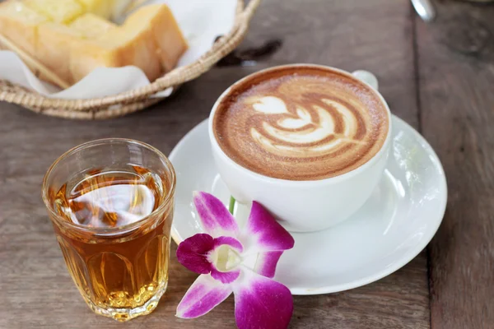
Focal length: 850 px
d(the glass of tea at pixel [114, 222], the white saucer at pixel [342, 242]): 125 millimeters.
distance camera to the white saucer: 468 millimeters.
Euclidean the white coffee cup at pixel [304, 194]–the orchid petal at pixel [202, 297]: 73 millimeters.
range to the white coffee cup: 435 millimeters.
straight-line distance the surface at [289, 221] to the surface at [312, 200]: 24 millimeters.
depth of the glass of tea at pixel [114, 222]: 435 millimeters.
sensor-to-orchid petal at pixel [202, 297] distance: 429 millimeters.
